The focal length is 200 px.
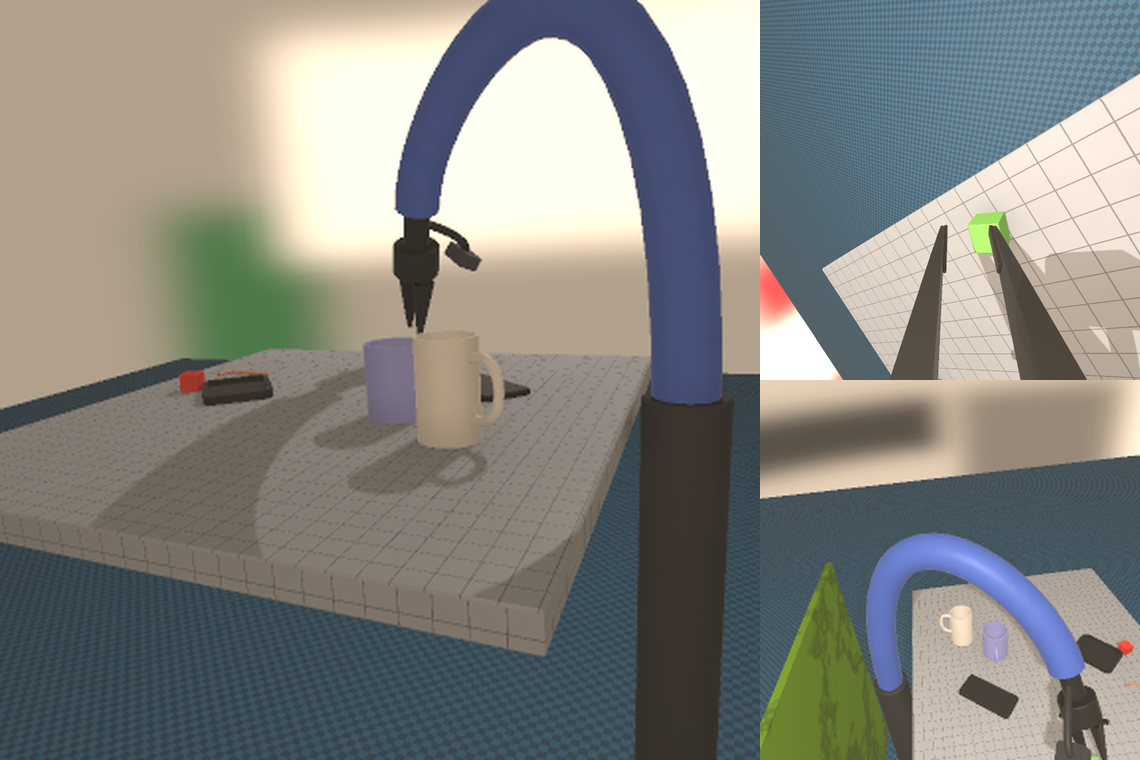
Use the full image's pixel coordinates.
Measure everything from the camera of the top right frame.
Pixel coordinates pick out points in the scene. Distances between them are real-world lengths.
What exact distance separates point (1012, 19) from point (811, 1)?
134.4 cm

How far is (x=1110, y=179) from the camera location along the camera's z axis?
123mm

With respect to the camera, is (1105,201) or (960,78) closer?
(1105,201)

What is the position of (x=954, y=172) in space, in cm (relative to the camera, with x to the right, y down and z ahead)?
(3.1, -10.9, 120.0)

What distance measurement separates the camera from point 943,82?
1.068m

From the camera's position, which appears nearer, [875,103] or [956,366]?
[956,366]

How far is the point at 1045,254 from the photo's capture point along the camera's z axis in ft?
0.510

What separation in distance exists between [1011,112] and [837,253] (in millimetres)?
2193

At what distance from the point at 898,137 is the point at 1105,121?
4.281 feet

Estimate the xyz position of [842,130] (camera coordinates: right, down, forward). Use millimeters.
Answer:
(-824, -458, 1519)

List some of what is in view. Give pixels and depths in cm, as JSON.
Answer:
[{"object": "cube", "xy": [982, 230], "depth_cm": 14.6}]

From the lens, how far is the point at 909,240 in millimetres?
219

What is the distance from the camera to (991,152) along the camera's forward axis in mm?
1066

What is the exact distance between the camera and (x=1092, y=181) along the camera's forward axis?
0.417 feet

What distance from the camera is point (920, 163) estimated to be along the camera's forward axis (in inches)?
50.88

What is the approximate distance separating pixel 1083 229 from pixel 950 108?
3.532 ft

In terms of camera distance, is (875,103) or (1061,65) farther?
(875,103)

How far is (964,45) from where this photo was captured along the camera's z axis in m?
0.967
